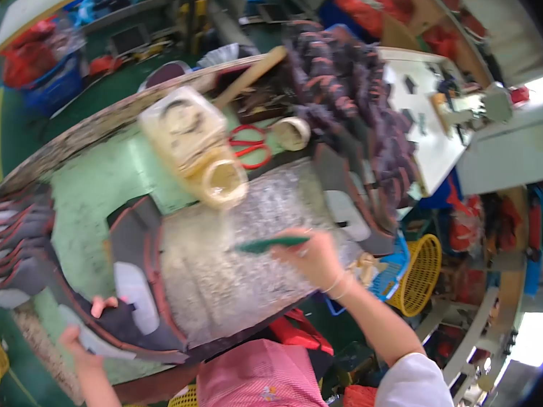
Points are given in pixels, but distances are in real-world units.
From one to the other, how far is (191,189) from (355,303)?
1.112ft

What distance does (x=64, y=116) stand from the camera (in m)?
0.83

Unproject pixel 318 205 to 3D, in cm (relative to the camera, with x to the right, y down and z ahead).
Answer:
(10.2, 0.4, 48.0)

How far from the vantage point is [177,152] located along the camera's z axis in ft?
0.99

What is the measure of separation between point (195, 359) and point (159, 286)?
0.20 meters

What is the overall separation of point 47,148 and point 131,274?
0.30 metres

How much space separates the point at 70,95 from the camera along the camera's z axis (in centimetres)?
81.0

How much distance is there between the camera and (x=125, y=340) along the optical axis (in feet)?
0.73

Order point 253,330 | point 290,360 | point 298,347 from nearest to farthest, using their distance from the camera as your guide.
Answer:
point 253,330
point 290,360
point 298,347

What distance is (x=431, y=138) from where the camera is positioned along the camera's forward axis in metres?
0.76

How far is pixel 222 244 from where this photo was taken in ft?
1.31

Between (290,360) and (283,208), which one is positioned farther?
(290,360)

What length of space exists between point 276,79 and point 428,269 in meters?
1.83

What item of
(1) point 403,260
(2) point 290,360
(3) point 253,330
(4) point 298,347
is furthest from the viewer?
(1) point 403,260

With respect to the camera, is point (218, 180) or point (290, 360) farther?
point (290, 360)

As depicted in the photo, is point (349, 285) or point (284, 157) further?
point (284, 157)

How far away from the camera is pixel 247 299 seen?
410 mm

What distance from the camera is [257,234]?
1.411 ft

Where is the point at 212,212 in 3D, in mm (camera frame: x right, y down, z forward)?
(-106, 17, 397)

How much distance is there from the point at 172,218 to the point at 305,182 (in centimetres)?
27.7

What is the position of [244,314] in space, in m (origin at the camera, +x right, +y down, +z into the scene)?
(-0.048, 0.220, 0.405)

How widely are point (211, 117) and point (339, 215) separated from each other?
12.70 inches

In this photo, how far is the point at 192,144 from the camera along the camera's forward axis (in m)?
0.31
